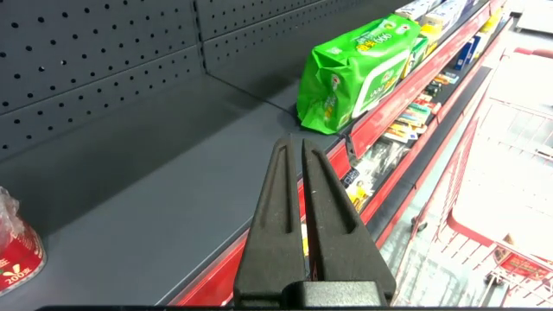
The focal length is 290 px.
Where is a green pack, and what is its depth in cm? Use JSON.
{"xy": [359, 70], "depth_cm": 32.3}
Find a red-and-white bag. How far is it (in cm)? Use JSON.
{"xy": [17, 258], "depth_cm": 24.0}
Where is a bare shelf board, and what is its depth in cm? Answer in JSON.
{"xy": [164, 199], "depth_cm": 32.0}
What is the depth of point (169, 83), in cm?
51.3
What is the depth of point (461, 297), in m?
1.118
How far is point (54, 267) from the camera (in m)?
0.267
